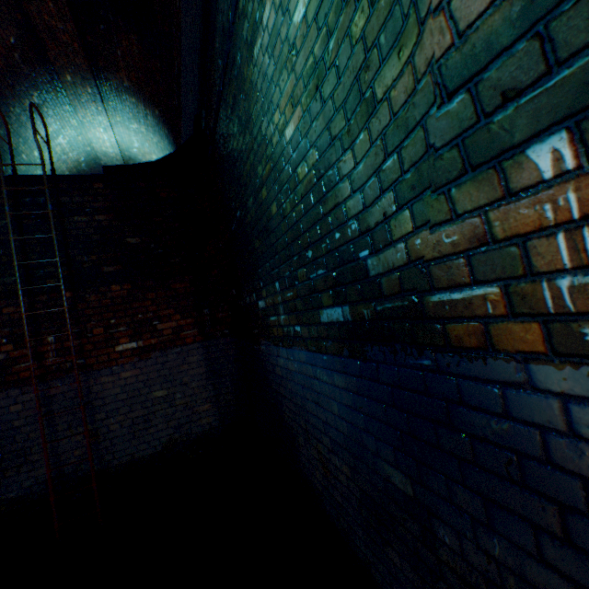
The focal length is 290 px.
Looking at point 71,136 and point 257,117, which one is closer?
point 257,117

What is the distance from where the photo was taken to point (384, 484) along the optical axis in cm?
144

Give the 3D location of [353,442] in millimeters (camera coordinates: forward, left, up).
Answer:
(1652, -333, -829)

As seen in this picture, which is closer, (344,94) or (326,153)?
(344,94)

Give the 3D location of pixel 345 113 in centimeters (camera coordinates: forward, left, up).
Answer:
(124, -22, 76)

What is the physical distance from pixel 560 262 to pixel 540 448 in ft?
1.55

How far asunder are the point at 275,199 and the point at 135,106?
380 inches

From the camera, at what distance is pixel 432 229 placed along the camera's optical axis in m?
0.87

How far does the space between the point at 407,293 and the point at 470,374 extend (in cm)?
32

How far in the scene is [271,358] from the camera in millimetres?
2967

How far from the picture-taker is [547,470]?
0.73m

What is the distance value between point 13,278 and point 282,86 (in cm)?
420

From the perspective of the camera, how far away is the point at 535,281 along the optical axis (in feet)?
2.16

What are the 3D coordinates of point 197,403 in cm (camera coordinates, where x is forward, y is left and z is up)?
(438, 144, -162)

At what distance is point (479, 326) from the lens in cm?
82

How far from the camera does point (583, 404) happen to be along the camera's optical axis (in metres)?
0.63

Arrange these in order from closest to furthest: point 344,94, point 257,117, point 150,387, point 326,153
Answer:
point 344,94 < point 326,153 < point 257,117 < point 150,387

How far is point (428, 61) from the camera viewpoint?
2.46 ft

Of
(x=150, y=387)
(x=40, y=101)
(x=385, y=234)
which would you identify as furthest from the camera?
(x=40, y=101)

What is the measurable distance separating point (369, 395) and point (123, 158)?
14257mm

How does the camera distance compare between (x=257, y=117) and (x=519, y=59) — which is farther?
(x=257, y=117)

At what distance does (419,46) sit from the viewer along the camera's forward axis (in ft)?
2.56

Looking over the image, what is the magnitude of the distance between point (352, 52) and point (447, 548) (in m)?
1.90
